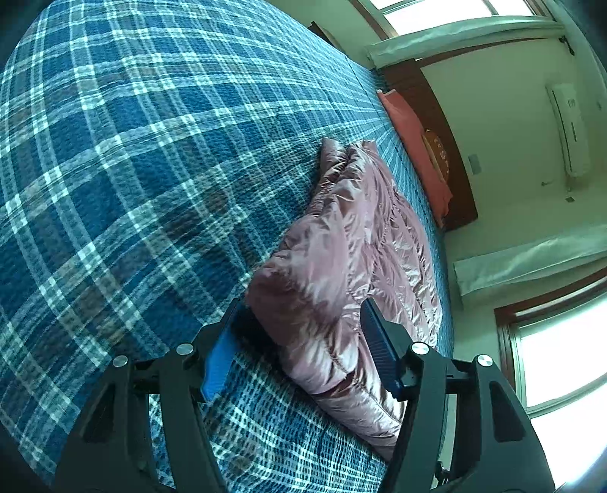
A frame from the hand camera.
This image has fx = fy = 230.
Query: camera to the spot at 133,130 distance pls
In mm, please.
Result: approximately 87 mm
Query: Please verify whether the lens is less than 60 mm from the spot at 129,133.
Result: nope
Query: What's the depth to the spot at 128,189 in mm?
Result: approximately 83 mm
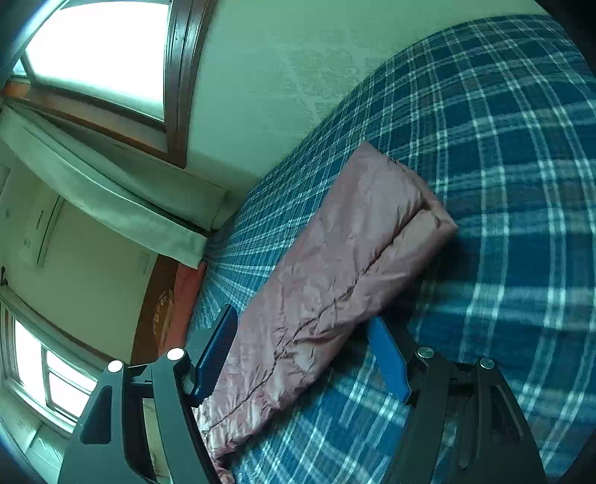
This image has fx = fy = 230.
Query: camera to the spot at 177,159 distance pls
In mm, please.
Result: approximately 651 mm
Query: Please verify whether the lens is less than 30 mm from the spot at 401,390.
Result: nope
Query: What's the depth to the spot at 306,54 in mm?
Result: approximately 249 mm
